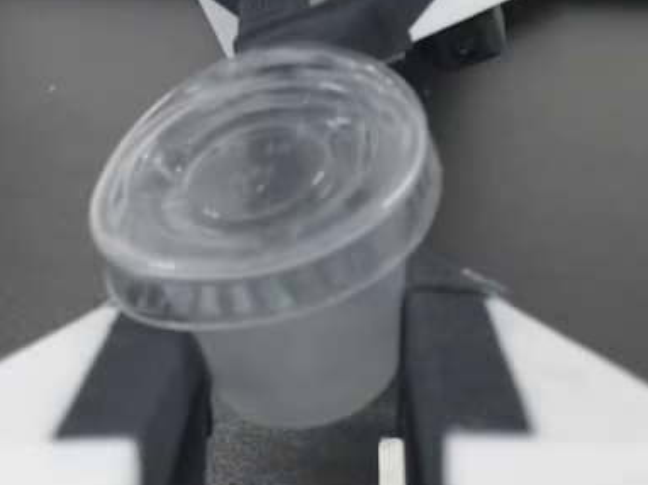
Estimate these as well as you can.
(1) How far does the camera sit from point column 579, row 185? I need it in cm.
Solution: roughly 40.9 cm
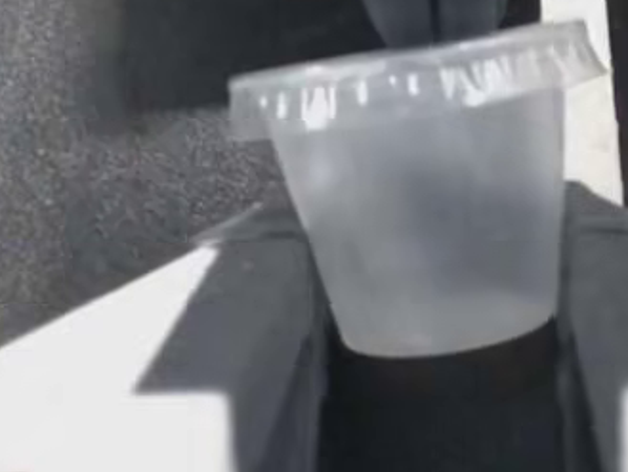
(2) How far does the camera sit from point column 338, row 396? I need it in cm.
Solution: roughly 16.1 cm
